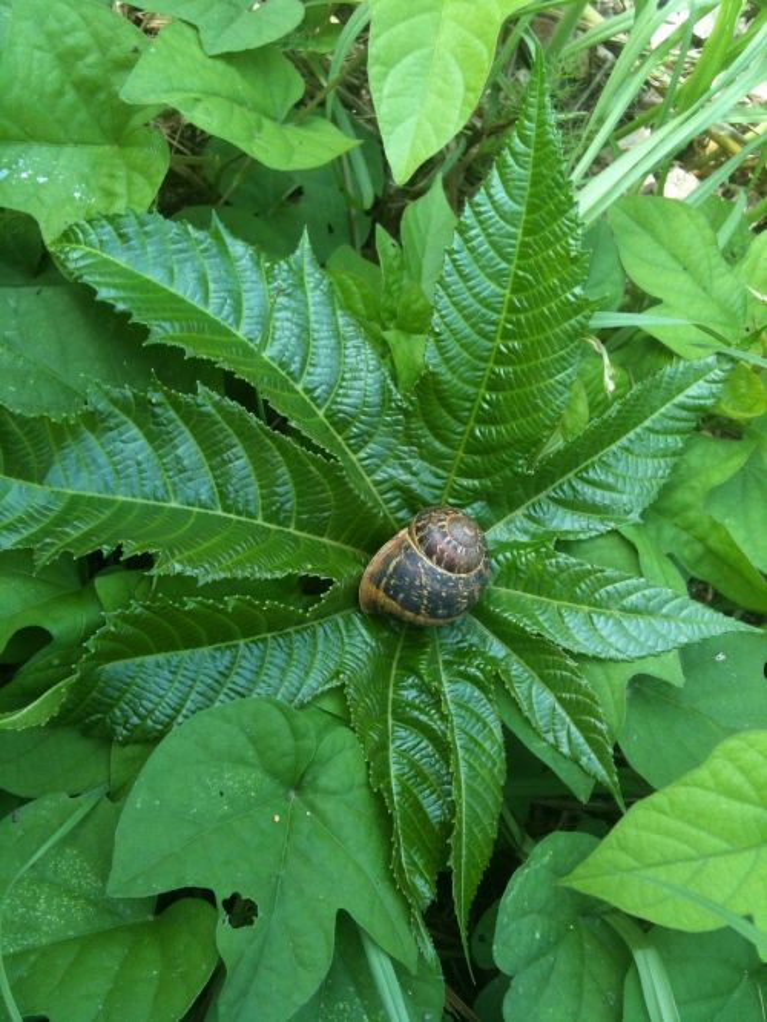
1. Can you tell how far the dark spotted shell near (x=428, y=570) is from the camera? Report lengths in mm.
318 mm
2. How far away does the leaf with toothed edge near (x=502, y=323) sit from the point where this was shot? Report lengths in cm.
32.9 cm
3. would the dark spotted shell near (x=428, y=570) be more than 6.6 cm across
No
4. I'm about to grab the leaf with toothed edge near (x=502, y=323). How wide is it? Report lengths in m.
0.034 m
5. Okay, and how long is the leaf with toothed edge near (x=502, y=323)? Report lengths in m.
0.105 m
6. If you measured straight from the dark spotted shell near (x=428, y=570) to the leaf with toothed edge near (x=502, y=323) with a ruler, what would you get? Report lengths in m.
0.061 m
